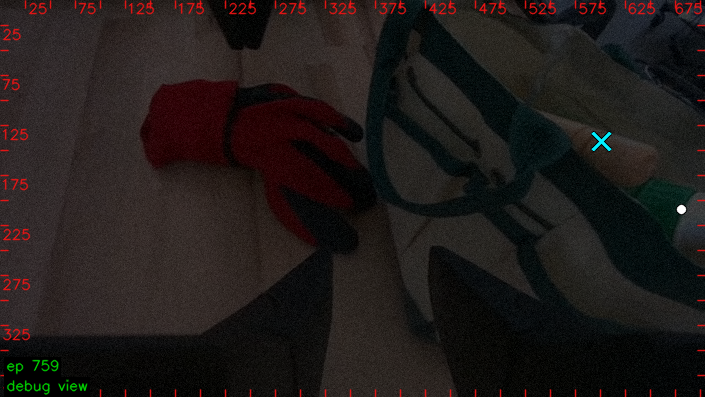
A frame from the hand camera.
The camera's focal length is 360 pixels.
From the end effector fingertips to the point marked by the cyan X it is 10.0 cm.
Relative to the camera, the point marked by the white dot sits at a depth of 14.6 cm.
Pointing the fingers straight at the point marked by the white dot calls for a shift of 12.6 cm right and 0.1 cm up.
